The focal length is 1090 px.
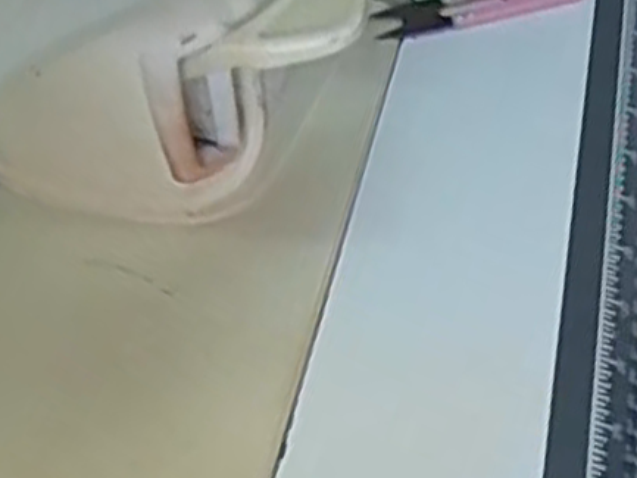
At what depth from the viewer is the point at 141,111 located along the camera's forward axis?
0.36m

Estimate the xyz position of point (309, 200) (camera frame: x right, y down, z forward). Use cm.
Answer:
(-0.3, -1.5, 42.0)

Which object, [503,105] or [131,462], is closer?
[131,462]

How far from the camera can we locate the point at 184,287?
1.302ft

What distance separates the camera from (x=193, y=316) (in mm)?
387

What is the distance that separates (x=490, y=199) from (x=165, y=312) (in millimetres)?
130

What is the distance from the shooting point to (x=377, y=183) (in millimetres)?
428

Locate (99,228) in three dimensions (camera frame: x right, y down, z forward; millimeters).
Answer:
(-80, -4, 417)

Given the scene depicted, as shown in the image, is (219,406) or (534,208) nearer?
(219,406)

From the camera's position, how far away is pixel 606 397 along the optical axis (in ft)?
1.15

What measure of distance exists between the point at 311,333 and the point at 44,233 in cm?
11.1

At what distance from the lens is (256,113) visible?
0.39m

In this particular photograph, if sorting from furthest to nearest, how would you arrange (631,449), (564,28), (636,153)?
(564,28), (636,153), (631,449)

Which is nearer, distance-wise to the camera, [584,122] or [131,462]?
[131,462]

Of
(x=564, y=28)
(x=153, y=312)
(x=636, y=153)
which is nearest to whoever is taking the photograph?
(x=153, y=312)

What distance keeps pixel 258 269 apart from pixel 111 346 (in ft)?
0.19

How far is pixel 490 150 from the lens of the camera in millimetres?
436

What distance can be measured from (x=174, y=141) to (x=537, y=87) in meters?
0.17

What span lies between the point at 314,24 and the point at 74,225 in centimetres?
13.9

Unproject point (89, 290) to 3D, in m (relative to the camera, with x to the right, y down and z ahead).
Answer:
(-0.080, 0.018, 0.397)

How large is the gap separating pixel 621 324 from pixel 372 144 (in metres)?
0.13

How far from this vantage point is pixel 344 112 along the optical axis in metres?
0.45

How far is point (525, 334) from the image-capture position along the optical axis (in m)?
0.38
